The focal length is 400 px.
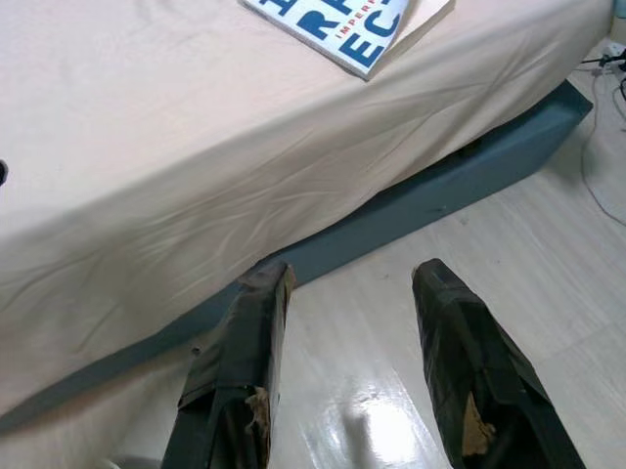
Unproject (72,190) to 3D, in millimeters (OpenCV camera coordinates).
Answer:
(-233, -36, 375)

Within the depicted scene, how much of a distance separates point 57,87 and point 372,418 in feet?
2.14

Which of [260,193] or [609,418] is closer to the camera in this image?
[260,193]

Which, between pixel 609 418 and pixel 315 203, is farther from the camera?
pixel 609 418

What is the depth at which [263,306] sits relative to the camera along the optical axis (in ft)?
0.25

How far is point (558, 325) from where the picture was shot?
69.4 cm

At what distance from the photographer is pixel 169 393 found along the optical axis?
28.46 inches

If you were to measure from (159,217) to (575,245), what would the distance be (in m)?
0.76

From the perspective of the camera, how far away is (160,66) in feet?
1.45

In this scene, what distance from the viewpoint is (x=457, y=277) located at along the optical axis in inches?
3.58

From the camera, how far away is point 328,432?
2.141ft

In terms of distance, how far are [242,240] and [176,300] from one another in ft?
0.41

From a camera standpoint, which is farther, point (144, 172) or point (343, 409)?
point (343, 409)

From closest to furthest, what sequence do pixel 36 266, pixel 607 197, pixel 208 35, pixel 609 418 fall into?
1. pixel 36 266
2. pixel 208 35
3. pixel 609 418
4. pixel 607 197

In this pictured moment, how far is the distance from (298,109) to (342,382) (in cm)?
48.9

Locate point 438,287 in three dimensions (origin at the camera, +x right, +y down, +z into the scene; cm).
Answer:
(2.7, 1.3, 8.7)

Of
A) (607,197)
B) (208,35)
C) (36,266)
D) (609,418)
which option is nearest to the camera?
(36,266)

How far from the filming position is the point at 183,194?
1.287ft

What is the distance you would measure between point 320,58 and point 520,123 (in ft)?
1.25

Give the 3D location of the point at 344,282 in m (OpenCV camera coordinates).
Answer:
(0.058, 0.107, 0.767)

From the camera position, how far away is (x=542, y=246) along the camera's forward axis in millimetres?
764

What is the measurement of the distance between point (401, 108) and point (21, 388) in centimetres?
56.3

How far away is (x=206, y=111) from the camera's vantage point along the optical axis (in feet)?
1.32
